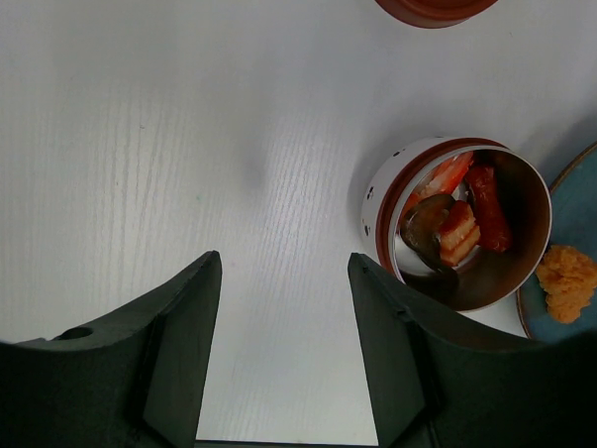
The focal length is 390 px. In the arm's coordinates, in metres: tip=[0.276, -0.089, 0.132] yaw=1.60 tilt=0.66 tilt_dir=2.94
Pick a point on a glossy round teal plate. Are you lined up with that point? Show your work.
Glossy round teal plate: pixel (580, 189)
Going straight down, the gripper lands at: (258, 200)
Gap right in the picture ≈ 0.246 m
Gap up in the picture ≈ 0.006 m
Picture right, in the arm's axes = (cos(yaw), sin(yaw)) = (cos(1.60), sin(1.60)) = (-0.029, 1.000)
Picture up, in the arm's axes = (-sin(yaw), cos(yaw)) = (-1.000, -0.029)
Move = gap right × picture right + gap up × picture up = 0.246 × (-0.029, 1.000) + 0.006 × (-1.000, -0.029) = (-0.013, 0.246) m
Goal = tip + move = (0.276, -0.089) + (-0.013, 0.246) = (0.263, 0.157) m
Distance to move = √((-0.013)² + 0.246²) = 0.246 m
Lined up (within 0.02 m)? 0.246 ≥ 0.02, so no
